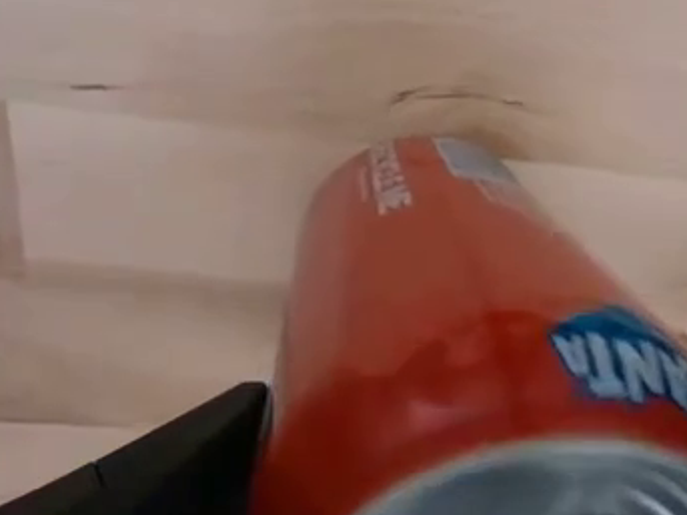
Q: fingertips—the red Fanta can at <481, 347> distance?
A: Around 4.1 cm to the red Fanta can at <481, 347>.
